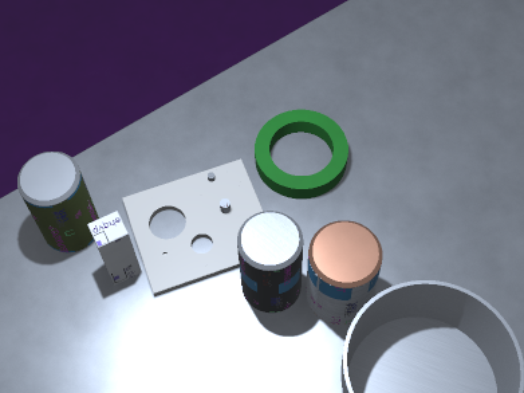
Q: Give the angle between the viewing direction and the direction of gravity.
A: 29°
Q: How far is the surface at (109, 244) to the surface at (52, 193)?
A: 7.8cm
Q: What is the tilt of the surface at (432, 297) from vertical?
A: 2°
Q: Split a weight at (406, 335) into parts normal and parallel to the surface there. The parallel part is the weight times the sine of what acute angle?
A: 0°
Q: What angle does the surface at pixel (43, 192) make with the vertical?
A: 90°
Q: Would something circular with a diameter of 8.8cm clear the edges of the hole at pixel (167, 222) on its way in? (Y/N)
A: N
